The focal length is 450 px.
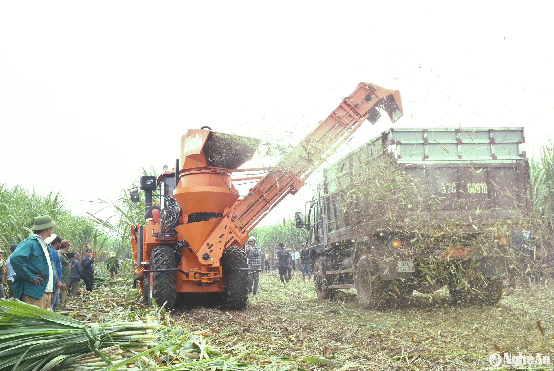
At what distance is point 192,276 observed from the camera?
7.37m

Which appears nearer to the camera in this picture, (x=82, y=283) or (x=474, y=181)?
(x=474, y=181)

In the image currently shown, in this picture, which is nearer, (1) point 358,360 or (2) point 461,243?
(1) point 358,360

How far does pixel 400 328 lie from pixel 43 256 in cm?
439

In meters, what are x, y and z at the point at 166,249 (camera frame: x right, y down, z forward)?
(-1.85, 1.07, 7.52)

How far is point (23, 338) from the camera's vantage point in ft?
9.92

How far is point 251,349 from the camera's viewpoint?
463 centimetres

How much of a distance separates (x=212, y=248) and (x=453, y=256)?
3711 mm

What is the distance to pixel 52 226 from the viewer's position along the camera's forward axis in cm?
502

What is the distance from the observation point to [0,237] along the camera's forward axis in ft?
31.8

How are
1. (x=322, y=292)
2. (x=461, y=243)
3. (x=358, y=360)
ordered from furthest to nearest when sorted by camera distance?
(x=322, y=292) > (x=461, y=243) > (x=358, y=360)

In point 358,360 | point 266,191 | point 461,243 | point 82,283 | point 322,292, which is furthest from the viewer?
point 82,283

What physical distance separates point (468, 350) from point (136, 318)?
11.9 ft

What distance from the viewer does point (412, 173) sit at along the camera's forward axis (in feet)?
22.1

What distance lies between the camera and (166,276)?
7.24 meters

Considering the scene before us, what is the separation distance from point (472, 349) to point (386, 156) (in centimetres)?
310

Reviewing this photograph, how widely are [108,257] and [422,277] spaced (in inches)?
407

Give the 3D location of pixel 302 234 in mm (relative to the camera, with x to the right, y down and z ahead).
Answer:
(1456, 2774, 25234)

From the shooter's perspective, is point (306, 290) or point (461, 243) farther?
point (306, 290)

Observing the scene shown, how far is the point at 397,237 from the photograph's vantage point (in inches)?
261

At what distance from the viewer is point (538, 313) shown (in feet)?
20.6

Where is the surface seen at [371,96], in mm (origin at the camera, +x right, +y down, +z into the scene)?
(1652, -1553, 7840)

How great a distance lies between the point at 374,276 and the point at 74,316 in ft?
14.6
